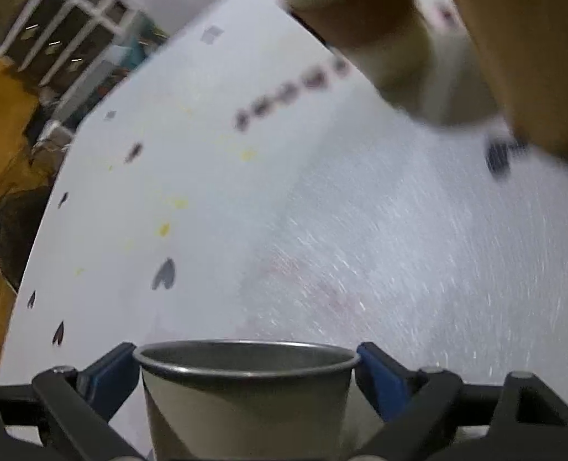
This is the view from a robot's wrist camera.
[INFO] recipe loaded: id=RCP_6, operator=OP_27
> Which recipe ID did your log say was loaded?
The log says recipe RCP_6 was loaded.
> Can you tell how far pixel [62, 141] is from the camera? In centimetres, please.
113.9 cm
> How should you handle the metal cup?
Grip it evenly from both sides and keep it upright in case there is something in it.
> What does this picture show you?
It shows a metal cup between my gripper's dark fingers, in front of a pale surface decorated with hearts.
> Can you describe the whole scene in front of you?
I see a pale surface scattered with dark heart shapes and a few yellow spots, with a metal cup between my gripper's fingers. Blurry brownish objects are at the top right. The background at the top left is cluttered and out of focus.
